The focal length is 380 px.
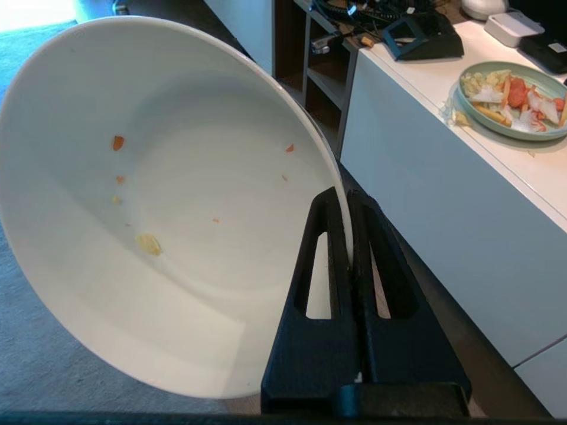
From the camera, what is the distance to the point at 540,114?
575 mm

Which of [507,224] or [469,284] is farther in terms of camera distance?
[469,284]

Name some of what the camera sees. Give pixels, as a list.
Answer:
- white dish [170, 195]

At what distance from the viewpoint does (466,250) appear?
638 millimetres

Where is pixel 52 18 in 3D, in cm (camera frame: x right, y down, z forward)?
(-90.4, -76.3, 157.2)

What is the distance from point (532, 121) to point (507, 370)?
508 mm

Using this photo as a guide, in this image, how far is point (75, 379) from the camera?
0.736 meters

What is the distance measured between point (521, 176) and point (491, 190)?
0.146 ft

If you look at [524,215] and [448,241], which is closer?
[524,215]

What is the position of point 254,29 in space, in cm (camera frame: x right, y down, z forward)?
(-8.7, -55.6, 117.3)

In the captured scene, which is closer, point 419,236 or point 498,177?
point 498,177

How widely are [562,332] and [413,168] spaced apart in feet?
1.145

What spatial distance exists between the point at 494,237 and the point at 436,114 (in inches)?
8.50

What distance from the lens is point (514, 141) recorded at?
0.553 metres

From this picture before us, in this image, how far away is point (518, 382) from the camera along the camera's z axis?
73.0 centimetres

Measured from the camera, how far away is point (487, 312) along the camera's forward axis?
645mm

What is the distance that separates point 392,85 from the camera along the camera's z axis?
2.161ft

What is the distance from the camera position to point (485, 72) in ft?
2.077
